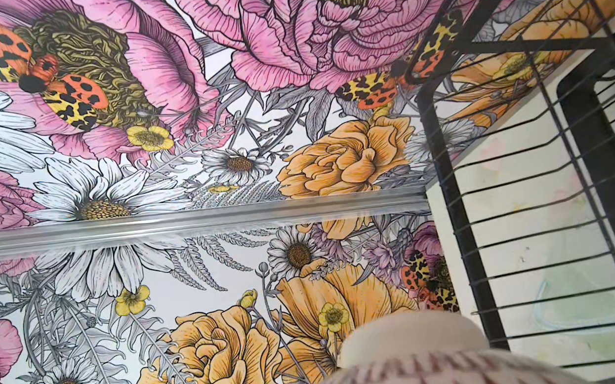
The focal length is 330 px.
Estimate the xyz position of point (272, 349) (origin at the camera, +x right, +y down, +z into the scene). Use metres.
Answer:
(-0.072, 0.300, 0.629)

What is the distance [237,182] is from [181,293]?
0.795ft

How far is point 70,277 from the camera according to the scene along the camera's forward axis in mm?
604

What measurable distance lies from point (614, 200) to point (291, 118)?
1.239ft

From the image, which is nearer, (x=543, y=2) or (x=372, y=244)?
(x=543, y=2)

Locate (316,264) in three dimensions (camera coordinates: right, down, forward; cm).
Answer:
(1.8, 15.5, 72.3)

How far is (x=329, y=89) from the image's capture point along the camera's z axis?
46.5cm

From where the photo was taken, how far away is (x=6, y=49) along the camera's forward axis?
12.52 inches

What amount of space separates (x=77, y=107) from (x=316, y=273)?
510mm

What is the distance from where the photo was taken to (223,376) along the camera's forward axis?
589mm

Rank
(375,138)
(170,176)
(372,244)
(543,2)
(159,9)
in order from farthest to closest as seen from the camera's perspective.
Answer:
1. (372,244)
2. (375,138)
3. (170,176)
4. (543,2)
5. (159,9)

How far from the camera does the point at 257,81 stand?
0.426 m

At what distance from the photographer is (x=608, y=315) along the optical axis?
1.424ft

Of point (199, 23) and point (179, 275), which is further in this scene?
point (179, 275)

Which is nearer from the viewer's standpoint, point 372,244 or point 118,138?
point 118,138

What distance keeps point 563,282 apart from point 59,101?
0.691 metres

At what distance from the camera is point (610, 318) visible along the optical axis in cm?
43.1

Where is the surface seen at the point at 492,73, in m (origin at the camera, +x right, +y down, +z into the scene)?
(0.251, -0.146, 0.516)

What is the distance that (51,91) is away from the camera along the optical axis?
0.370 m

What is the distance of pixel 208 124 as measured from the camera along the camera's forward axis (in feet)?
1.554

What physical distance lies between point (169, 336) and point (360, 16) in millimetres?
582

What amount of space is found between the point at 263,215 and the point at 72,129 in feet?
1.281

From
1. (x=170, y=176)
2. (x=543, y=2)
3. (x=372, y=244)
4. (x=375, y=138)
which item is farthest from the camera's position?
(x=372, y=244)
